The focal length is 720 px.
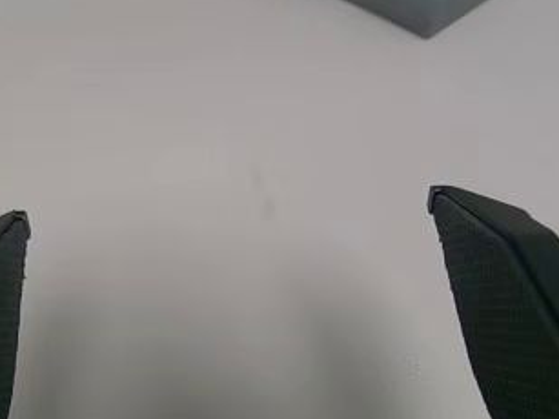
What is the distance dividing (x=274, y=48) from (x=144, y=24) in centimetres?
5.8

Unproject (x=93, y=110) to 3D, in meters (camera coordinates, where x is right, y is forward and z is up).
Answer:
(-0.069, 0.262, 0.037)

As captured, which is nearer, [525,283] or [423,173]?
[525,283]

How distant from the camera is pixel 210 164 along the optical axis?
250 mm

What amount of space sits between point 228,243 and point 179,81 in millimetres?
86

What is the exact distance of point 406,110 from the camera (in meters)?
0.286

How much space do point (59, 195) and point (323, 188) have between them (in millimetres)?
89

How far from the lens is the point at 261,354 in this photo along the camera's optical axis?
19.9 cm

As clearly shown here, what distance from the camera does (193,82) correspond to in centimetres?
28.1

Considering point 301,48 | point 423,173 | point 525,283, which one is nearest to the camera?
point 525,283

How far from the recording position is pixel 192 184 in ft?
0.793

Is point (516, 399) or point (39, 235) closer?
point (516, 399)

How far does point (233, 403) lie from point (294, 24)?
0.621ft

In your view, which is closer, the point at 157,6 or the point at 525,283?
the point at 525,283

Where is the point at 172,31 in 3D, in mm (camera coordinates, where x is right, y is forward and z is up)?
(-46, 305, 77)

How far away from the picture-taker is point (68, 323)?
19.6 cm

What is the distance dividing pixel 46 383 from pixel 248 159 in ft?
0.353

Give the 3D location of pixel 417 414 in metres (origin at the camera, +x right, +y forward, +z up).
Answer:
(0.035, 0.193, -0.053)

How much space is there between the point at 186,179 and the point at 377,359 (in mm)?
87

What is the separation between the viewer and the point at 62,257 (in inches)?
8.34

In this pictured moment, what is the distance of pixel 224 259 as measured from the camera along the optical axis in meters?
0.221

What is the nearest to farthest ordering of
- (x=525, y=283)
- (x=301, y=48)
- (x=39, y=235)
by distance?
(x=525, y=283) < (x=39, y=235) < (x=301, y=48)

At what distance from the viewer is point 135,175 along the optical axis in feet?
0.790
